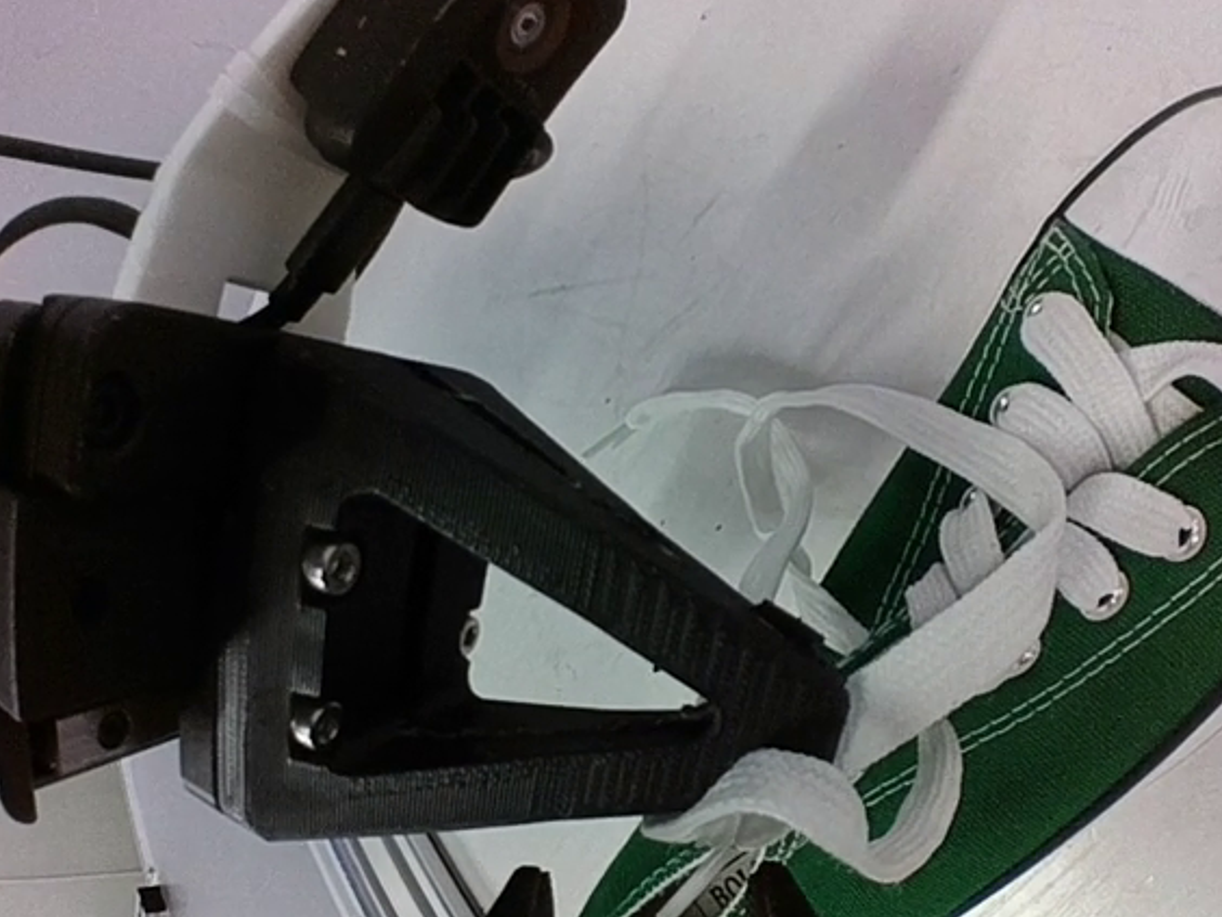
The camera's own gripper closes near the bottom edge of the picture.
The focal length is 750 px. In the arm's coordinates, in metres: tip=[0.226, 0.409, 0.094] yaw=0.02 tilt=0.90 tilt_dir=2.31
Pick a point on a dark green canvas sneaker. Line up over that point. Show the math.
Dark green canvas sneaker: at (1136, 664)
Going straight down, the gripper lands at: (913, 776)
Error right in the image ≈ 0.056 m
Error up in the image ≈ 0.027 m
Image right, in the arm's axes = (cos(yaw), sin(yaw)) = (cos(0.02), sin(0.02)) = (1.000, 0.020)
Image up, in the arm's axes = (-sin(yaw), cos(yaw)) = (-0.020, 1.000)
Move = error right × image right + error up × image up = 0.056 × (1.000, 0.020) + 0.027 × (-0.020, 1.000) = (0.055, 0.028) m
Target = tip + move = (0.226, 0.409) + (0.055, 0.028) = (0.281, 0.437) m
Length of the move = √(0.055² + 0.028²) = 0.062 m
Already lined up (within 0.02 m)? 0.062 ≥ 0.02, so no
